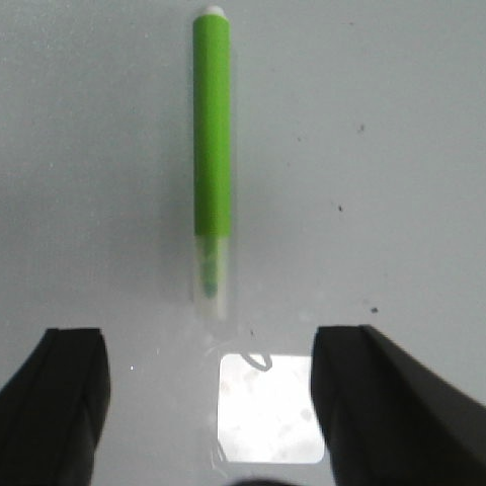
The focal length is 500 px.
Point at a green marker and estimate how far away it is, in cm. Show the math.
Location: (212, 30)
Edges: (195, 163), (230, 162)
Size in the image = √((230 - 195)² + (163 - 162)²) = 35 px
Actual size ≈ 1.6 cm
Depth = focal length · actual size / size in the image = 500 · 1.6 / 35 = 22.9 cm
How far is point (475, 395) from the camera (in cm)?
23.3
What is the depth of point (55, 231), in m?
0.225
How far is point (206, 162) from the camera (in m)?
0.218
